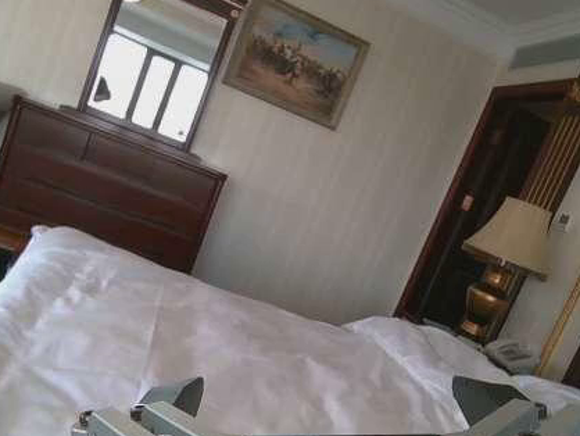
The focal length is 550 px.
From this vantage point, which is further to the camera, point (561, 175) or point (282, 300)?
point (282, 300)

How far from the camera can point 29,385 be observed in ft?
2.58

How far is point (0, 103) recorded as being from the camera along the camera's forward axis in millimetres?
2772

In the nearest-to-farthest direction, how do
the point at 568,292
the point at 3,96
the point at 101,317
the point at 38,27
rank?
the point at 101,317
the point at 568,292
the point at 3,96
the point at 38,27

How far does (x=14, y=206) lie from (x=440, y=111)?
9.055 ft

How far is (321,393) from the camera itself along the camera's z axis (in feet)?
3.81

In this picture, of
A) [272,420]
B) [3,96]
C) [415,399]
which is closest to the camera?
[272,420]

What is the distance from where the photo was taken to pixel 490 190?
383.1cm

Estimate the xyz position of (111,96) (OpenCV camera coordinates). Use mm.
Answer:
(-1073, -726, 3386)

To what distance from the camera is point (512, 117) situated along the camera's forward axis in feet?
12.36

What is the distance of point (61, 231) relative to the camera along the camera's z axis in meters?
1.64

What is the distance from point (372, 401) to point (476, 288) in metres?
1.70

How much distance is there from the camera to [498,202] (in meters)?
3.80

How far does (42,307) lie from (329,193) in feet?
9.31

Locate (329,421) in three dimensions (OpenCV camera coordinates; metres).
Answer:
(0.078, 0.400, 1.044)

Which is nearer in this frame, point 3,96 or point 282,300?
point 3,96

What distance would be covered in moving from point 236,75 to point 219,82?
114 mm

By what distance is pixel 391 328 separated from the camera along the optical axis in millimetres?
1877

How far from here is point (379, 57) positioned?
370.9 centimetres

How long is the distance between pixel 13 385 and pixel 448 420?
97.1 centimetres

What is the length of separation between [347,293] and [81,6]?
2498mm

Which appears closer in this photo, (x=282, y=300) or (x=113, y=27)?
(x=113, y=27)

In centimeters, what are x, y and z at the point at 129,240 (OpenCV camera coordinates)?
(-90.6, 13.6, 311.9)
